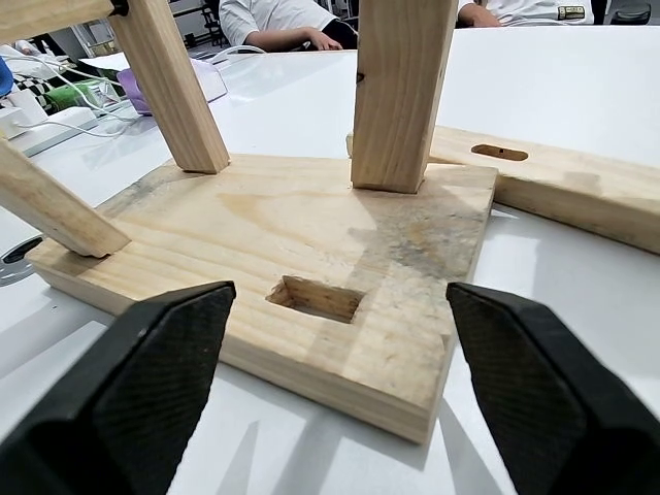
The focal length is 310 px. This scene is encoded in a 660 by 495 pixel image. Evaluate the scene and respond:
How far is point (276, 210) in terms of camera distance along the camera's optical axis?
0.167m

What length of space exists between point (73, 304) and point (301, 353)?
0.519ft

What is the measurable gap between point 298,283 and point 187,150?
0.510 ft

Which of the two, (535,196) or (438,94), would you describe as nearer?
(438,94)

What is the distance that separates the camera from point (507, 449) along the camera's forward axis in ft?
0.223

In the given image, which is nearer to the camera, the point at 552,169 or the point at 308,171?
the point at 552,169

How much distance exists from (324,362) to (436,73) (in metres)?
0.121

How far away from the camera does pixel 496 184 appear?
169 mm

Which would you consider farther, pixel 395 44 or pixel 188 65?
pixel 188 65

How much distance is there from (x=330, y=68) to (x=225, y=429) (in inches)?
20.07

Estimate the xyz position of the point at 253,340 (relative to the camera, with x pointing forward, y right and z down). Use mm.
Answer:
(110, -29, 25)

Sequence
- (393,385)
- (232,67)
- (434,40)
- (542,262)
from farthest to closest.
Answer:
(232,67) > (542,262) > (434,40) > (393,385)

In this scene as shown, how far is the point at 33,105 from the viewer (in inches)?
19.22

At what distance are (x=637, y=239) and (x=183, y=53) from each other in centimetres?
26.3

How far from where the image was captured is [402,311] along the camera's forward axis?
4.24 inches

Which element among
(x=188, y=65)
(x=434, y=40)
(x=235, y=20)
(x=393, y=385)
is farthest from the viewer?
(x=235, y=20)

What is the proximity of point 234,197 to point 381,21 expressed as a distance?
0.110 meters

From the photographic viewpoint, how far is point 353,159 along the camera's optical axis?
16.1 cm

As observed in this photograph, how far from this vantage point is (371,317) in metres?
0.108

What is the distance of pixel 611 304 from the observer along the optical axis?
0.399ft

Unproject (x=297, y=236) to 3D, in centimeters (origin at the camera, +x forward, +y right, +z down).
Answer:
(15.0, -1.9, -1.6)

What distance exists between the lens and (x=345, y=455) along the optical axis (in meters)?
0.100

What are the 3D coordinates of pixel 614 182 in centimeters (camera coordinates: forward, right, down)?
(14.3, 12.7, -4.1)
